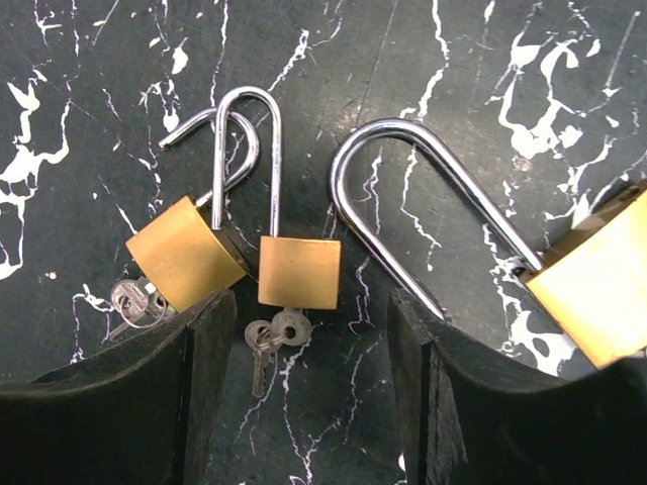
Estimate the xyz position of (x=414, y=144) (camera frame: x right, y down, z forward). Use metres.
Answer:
(0.034, -0.036, 0.163)

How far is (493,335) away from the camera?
174mm

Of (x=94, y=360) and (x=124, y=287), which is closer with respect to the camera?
(x=94, y=360)

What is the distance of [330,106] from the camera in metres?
0.16

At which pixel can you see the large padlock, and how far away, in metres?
(629,271), 0.149 metres

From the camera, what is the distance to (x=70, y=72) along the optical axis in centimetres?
16.6

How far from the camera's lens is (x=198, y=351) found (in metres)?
0.11

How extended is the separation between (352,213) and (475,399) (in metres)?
0.11

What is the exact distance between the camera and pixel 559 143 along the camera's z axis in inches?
6.25

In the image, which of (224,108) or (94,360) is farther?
(224,108)

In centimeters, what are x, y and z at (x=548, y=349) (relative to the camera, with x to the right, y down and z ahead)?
(9.0, 4.3, 17.3)

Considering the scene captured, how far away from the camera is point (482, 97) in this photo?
0.16 m

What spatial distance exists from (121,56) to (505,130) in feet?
0.47

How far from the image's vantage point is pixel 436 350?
0.294 ft

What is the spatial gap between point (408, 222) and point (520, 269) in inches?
1.86

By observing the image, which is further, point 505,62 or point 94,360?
point 505,62

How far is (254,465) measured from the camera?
0.628 ft

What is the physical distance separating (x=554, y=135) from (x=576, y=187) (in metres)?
0.02
